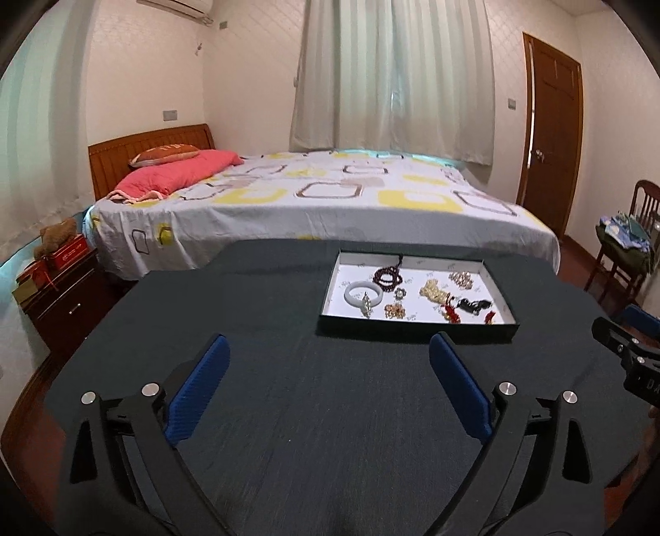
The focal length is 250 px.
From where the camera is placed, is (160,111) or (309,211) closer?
(309,211)

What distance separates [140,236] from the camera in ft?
2.64

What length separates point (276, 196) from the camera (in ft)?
2.70

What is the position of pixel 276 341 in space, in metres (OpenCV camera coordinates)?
(-0.081, 0.111, 0.363)

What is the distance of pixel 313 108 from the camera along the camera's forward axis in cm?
169.7

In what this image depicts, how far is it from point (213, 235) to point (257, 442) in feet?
2.21

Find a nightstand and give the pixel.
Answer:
(58, 297)

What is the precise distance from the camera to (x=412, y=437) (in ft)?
0.74

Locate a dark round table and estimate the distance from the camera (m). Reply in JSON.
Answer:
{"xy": [289, 371], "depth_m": 0.316}

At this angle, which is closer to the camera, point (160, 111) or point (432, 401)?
point (432, 401)

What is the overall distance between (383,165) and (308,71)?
1050 mm

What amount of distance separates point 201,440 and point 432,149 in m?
2.07

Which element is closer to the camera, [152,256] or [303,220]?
[303,220]

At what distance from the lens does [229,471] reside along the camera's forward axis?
0.19 metres

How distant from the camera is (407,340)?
35.9cm

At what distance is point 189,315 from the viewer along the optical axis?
0.41 metres

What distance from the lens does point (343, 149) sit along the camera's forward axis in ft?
5.99

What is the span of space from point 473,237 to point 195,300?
71.0cm

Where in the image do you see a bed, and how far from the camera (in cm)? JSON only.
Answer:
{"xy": [330, 198], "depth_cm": 76.9}

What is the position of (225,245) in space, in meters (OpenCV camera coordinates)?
(-0.331, -0.069, 0.754)

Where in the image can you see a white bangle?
[361,293]
